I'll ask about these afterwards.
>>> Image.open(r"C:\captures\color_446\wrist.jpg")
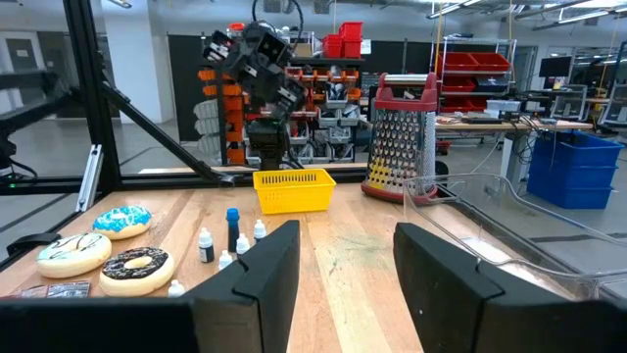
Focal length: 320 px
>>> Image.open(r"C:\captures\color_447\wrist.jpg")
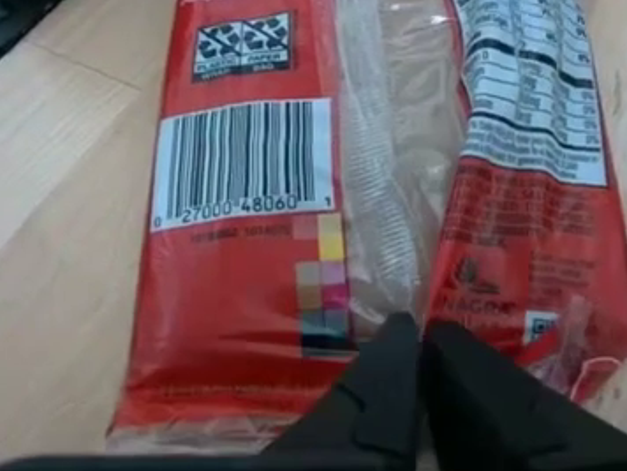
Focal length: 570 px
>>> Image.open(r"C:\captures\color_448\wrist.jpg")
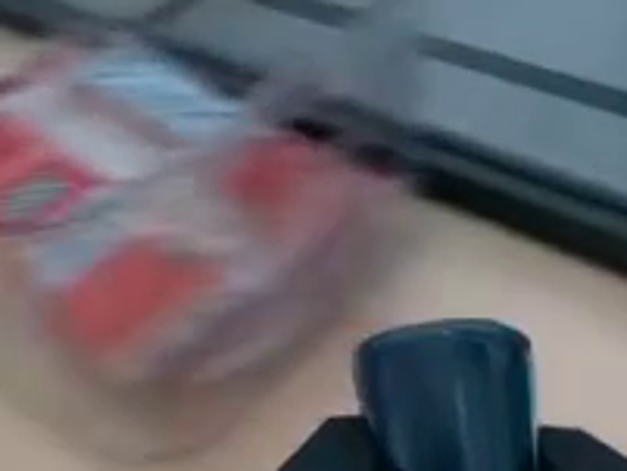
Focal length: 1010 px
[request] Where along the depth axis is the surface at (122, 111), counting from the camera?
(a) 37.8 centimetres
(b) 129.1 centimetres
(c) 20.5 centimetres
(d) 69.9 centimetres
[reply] a
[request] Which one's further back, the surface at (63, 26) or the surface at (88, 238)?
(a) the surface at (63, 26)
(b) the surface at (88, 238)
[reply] a
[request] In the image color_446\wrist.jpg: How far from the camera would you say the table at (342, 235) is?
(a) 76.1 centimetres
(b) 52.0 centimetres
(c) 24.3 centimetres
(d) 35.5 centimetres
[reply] b
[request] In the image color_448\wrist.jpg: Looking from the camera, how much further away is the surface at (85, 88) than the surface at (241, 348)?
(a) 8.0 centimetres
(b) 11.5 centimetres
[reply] a
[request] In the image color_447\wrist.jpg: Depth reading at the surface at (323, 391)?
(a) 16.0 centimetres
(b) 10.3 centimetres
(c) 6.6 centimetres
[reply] b
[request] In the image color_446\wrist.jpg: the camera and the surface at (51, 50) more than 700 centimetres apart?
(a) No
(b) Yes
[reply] a
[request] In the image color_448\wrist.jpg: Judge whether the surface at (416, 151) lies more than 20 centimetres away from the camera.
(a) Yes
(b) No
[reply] a
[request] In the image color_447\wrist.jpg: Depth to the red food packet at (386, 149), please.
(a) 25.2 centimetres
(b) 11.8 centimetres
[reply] b
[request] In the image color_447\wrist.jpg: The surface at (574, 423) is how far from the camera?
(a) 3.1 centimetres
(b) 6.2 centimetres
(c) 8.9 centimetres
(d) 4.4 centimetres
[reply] b
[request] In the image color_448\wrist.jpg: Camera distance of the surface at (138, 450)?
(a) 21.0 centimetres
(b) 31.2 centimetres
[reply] b
